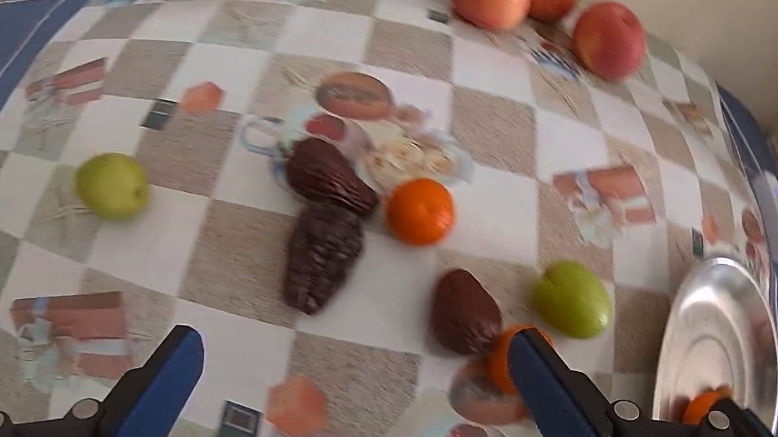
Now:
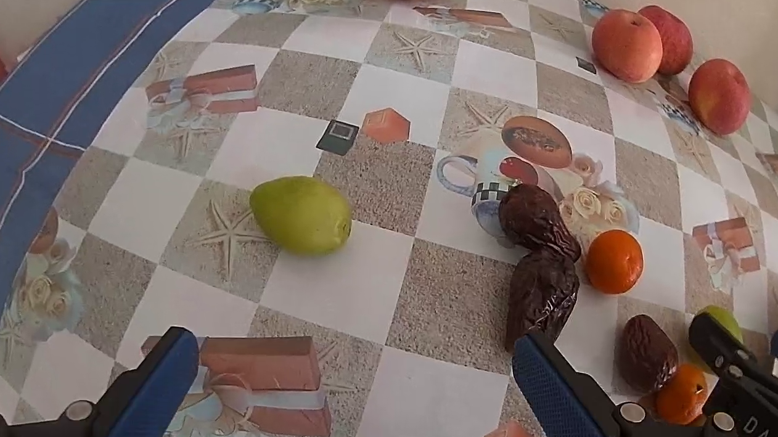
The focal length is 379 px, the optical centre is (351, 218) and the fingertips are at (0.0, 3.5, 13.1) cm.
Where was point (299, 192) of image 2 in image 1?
[98, 165]
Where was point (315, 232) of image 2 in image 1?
[112, 199]
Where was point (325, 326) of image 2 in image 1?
[132, 282]
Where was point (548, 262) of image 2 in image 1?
[312, 213]
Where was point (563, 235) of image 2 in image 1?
[350, 186]
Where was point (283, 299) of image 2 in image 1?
[103, 261]
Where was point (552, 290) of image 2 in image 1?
[317, 241]
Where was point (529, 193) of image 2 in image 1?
[306, 146]
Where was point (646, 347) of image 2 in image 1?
[452, 305]
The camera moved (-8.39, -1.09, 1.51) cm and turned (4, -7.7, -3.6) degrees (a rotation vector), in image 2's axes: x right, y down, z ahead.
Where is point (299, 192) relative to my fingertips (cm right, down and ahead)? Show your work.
Match in image 1: (98, 165)
Lens distortion: too large to triangulate
Depth by eye ~ 17.0 cm
Right of the camera = (x - centre x) * depth / focal length = (299 - 351) * 17.0 / 379 = -2.3 cm
Down from the camera = (y - centre y) * depth / focal length = (192 - 218) * 17.0 / 379 = -1.2 cm
From the fingertips = (right, down, depth) - fingertips = (-2.3, -1.2, 17.0) - (0.0, 3.5, 13.1) = (-2.3, -4.7, 3.9) cm
Would closing now pinch that exact spot? no
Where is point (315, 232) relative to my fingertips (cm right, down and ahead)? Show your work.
Match in image 1: (112, 199)
Lens distortion: too large to triangulate
Depth by eye ~ 16.8 cm
Right of the camera = (x - centre x) * depth / focal length = (315 - 351) * 16.8 / 379 = -1.6 cm
Down from the camera = (y - centre y) * depth / focal length = (232 - 218) * 16.8 / 379 = 0.6 cm
From the fingertips = (right, down, depth) - fingertips = (-1.6, 0.6, 16.8) - (0.0, 3.5, 13.1) = (-1.6, -2.9, 3.7) cm
Would closing now pinch that exact spot? no
